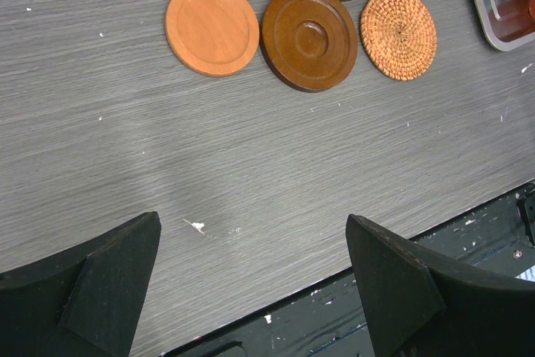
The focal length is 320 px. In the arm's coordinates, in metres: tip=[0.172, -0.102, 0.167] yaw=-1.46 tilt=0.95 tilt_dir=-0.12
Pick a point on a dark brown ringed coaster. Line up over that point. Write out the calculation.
Dark brown ringed coaster: pixel (309, 29)
Where the gripper would land: (201, 205)
Offset right in the picture ≈ 0.109 m
Offset up in the picture ≈ 0.183 m
Picture right, in the arm's axes = (cos(yaw), sin(yaw)) = (cos(-1.46), sin(-1.46)) = (0.111, -0.994)
Picture up, in the arm's axes = (-sin(yaw), cos(yaw)) = (0.994, 0.111)
Move = offset right * picture right + offset up * picture up = 0.109 * (0.111, -0.994) + 0.183 * (0.994, 0.111) = (0.194, -0.088) m
New position = tip + move = (0.172, -0.102) + (0.194, -0.088) = (0.366, -0.190) m
Distance to move = sqrt(0.194^2 + (-0.088)^2) = 0.213 m
Lined up before moving (within 0.02 m)? 0.213 >= 0.02, so no
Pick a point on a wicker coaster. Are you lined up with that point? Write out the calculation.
Wicker coaster: pixel (398, 33)
Where the gripper would land: (201, 205)
Offset right in the picture ≈ 0.225 m
Offset up in the picture ≈ 0.198 m
Picture right, in the arm's axes = (cos(yaw), sin(yaw)) = (cos(-1.46), sin(-1.46)) = (0.111, -0.994)
Picture up, in the arm's axes = (-sin(yaw), cos(yaw)) = (0.994, 0.111)
Move = offset right * picture right + offset up * picture up = 0.225 * (0.111, -0.994) + 0.198 * (0.994, 0.111) = (0.222, -0.202) m
New position = tip + move = (0.172, -0.102) + (0.222, -0.202) = (0.394, -0.304) m
Distance to move = sqrt(0.222^2 + (-0.202)^2) = 0.300 m
Lined up (within 0.02 m)? 0.300 >= 0.02, so no
